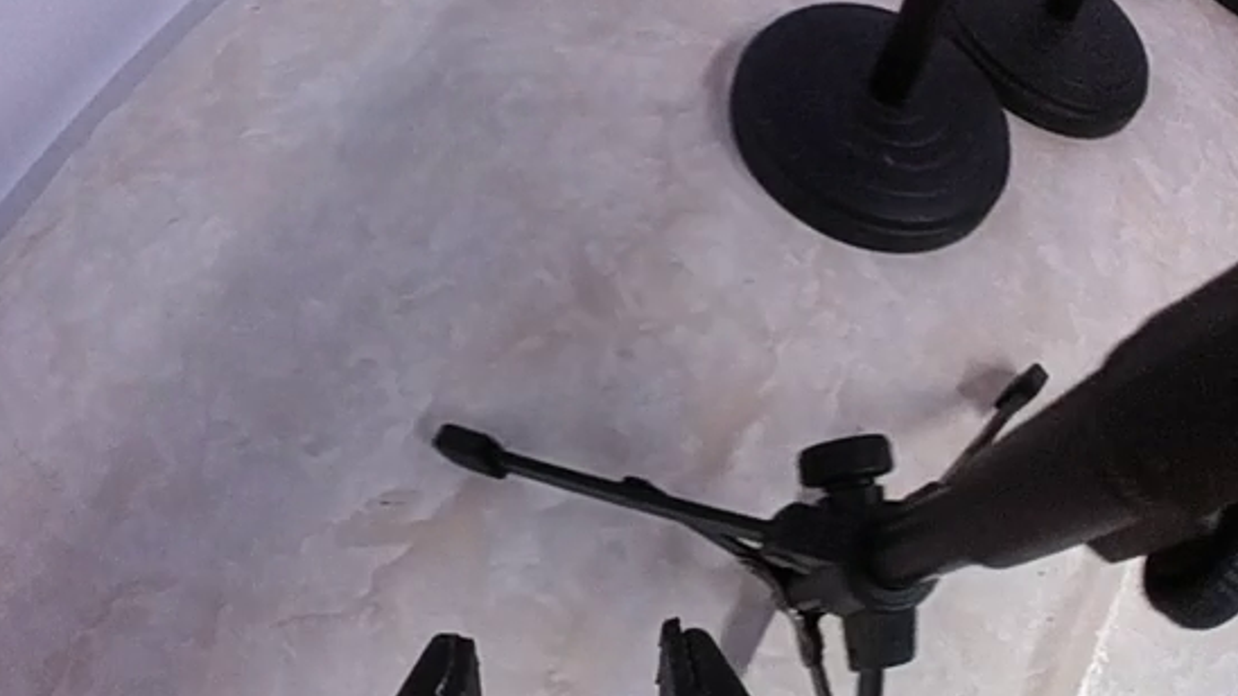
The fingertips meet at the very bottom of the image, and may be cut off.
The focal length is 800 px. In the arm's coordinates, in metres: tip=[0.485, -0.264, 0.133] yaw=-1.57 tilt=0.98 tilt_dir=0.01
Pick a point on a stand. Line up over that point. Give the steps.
Stand: at (866, 125)
Spot straight below the gripper: (579, 677)
Error right in the picture ~ 0.107 m
Error up in the picture ~ 0.172 m
Picture right, in the arm's axes = (cos(yaw), sin(yaw)) = (cos(-1.57), sin(-1.57)) = (0.001, -1.000)
Picture up, in the arm's axes = (-sin(yaw), cos(yaw)) = (1.000, 0.001)
Move = error right * picture right + error up * picture up = 0.107 * (0.001, -1.000) + 0.172 * (1.000, 0.001) = (0.172, -0.107) m
New position = tip + move = (0.485, -0.264) + (0.172, -0.107) = (0.657, -0.371) m
Length of the move = sqrt(0.172**2 + (-0.107)**2) = 0.203 m
Lined up to begin with (within 0.02 m)? 0.203 >= 0.02, so no
